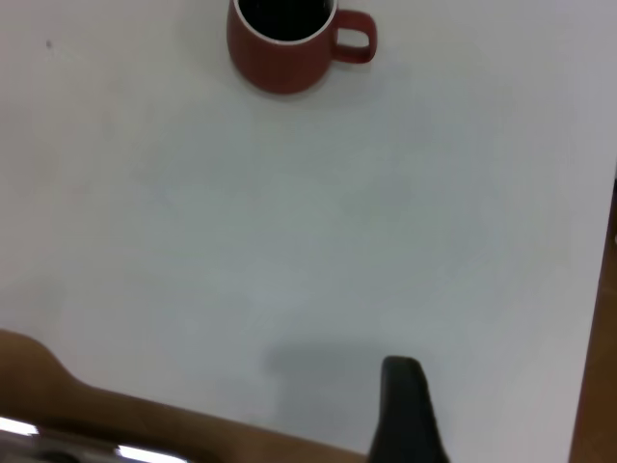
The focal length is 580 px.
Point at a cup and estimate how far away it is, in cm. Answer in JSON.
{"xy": [280, 67], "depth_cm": 47.7}
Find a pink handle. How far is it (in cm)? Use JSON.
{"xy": [359, 21], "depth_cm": 48.3}
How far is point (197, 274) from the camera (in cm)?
49.5
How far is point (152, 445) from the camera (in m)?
0.466
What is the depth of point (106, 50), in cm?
52.3
